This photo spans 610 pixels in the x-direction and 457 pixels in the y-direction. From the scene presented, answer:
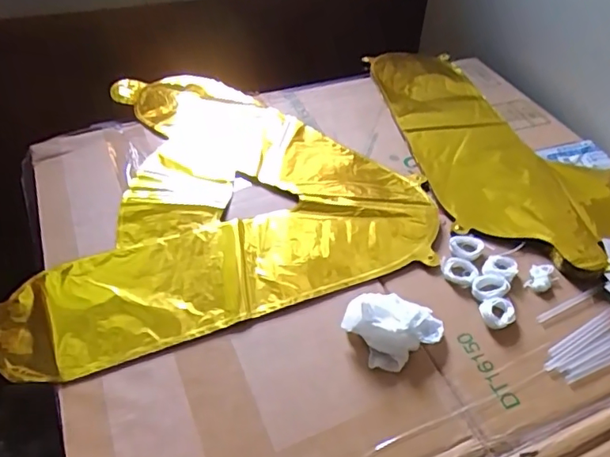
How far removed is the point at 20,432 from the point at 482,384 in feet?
2.373

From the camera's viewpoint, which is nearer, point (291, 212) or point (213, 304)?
point (213, 304)

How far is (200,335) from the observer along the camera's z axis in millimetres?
403

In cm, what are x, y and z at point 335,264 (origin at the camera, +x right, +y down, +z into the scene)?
(2.6, 3.1, 45.7)

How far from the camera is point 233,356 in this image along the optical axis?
1.290 ft

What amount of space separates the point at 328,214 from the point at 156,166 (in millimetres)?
184

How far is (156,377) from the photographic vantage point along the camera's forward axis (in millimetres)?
378

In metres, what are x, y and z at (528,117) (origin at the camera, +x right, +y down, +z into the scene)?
(0.276, -0.137, 0.654)

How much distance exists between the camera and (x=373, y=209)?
50.1 cm

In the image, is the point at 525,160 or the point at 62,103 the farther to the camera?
the point at 62,103

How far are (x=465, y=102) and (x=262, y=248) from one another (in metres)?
0.351

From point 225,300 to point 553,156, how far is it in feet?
1.333

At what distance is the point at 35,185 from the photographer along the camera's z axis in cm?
55.0

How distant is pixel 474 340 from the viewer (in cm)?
41.0

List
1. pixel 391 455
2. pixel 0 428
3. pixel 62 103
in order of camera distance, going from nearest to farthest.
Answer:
1. pixel 391 455
2. pixel 0 428
3. pixel 62 103

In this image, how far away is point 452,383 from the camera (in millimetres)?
386

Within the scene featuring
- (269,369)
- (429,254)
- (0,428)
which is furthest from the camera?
(0,428)

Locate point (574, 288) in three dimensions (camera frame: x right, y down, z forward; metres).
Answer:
(0.229, 0.051, 0.450)

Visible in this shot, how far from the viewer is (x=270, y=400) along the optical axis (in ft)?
1.212

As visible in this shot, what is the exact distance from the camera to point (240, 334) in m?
0.407

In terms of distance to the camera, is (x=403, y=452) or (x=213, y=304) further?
(x=213, y=304)

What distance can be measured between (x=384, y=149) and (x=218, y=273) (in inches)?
9.77

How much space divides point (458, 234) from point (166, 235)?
0.262 m
